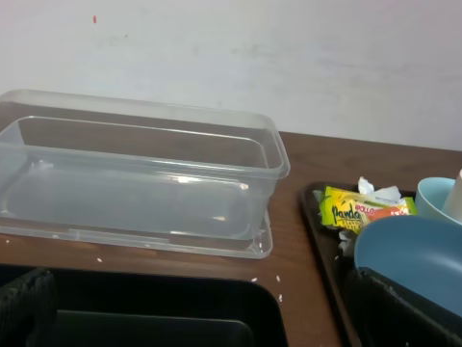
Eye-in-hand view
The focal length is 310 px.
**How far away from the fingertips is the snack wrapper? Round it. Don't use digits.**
Thirty centimetres

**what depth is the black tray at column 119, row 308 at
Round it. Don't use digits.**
Twenty-six centimetres

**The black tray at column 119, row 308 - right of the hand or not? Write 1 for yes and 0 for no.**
0

